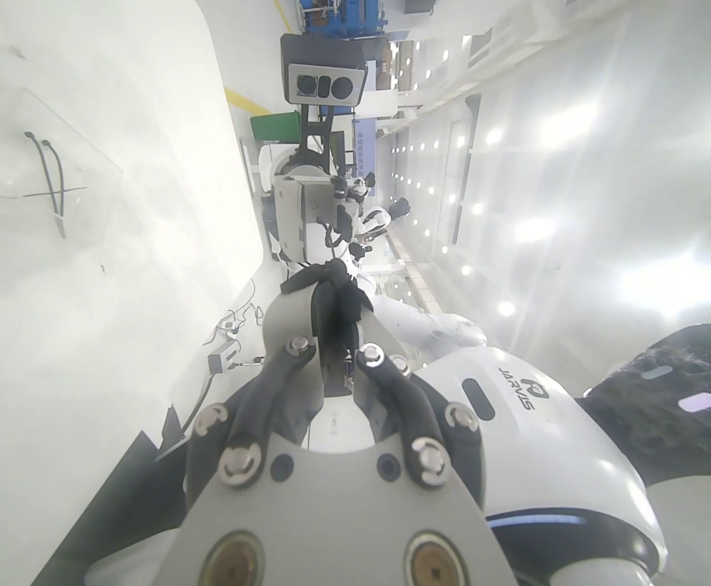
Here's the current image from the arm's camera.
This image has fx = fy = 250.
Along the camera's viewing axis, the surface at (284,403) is 77 mm out.
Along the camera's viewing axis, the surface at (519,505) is 274 mm out.
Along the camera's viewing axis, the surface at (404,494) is 53 mm out.
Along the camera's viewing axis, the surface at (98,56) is 310 mm out.
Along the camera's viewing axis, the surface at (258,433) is 62 mm out.
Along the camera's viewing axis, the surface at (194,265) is 485 mm out.
